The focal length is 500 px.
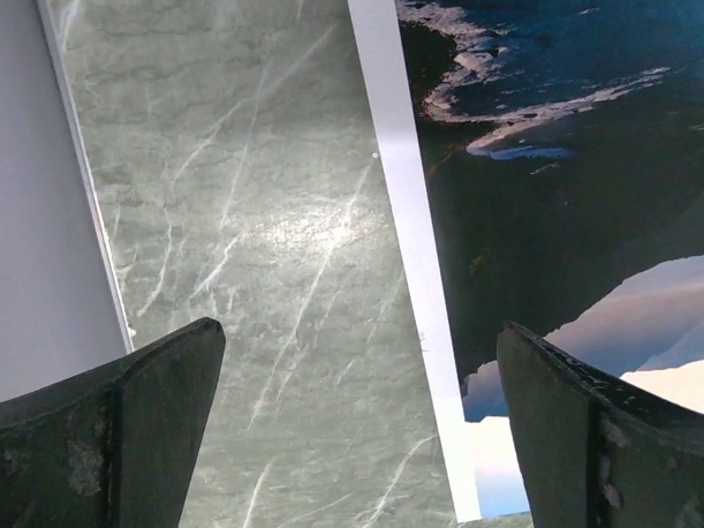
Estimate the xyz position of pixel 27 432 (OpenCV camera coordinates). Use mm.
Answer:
(-45, 23, 70)

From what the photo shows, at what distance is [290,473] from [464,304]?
0.514 ft

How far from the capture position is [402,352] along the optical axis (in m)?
0.264

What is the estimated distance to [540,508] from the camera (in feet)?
0.355

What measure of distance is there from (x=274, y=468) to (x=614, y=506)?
264mm

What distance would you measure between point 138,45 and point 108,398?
0.519ft

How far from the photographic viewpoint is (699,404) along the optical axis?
10.88 inches

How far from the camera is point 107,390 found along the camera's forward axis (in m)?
0.092

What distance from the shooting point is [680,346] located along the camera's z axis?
0.256m

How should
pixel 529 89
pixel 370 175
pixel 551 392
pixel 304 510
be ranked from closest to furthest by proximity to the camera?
pixel 551 392, pixel 529 89, pixel 370 175, pixel 304 510

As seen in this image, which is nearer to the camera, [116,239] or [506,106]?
[506,106]

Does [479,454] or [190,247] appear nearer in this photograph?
[190,247]

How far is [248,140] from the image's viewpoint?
0.214 m

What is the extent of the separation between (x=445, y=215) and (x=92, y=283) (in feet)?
0.567

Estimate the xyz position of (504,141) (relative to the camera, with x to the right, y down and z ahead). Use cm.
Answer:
(6.5, -5.2, 20.9)

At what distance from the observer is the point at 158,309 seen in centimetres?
25.3

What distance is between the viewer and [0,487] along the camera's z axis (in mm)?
64

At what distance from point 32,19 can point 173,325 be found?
5.62 inches

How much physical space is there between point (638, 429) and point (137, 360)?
95 mm

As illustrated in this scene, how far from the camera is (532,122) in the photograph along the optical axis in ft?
0.670

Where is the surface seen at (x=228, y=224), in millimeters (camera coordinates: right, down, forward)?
(-56, -18, 232)

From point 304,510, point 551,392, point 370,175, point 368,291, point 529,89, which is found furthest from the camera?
point 304,510

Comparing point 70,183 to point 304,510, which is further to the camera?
point 304,510
